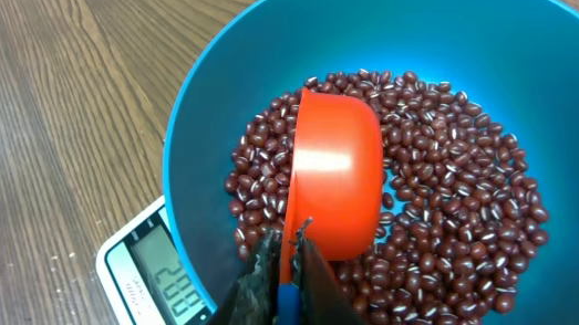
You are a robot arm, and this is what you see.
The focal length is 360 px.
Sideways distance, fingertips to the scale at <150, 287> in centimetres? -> left by 7.6
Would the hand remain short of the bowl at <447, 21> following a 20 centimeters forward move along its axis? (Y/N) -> N
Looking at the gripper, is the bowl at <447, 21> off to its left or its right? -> right
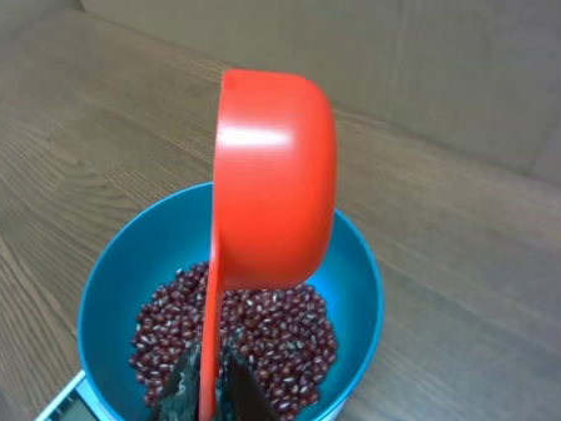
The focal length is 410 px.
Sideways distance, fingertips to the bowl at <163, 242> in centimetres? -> left by 4.2
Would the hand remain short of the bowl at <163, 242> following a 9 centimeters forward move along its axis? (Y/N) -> Y
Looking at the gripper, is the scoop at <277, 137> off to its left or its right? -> right
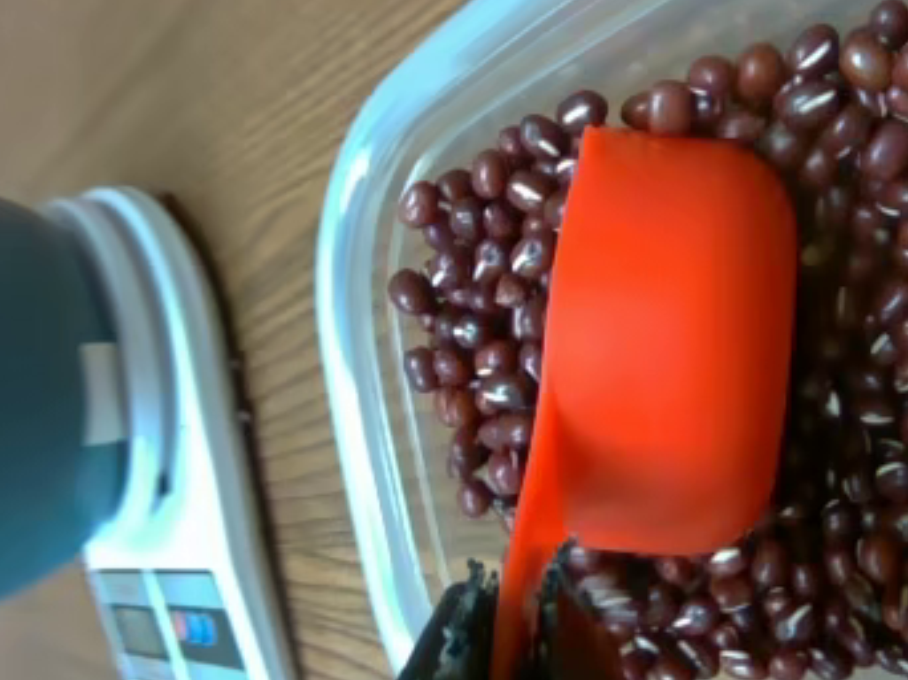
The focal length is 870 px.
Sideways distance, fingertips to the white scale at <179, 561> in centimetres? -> left by 13.8
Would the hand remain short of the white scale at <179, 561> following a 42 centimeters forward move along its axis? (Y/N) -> N
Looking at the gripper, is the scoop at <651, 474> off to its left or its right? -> right
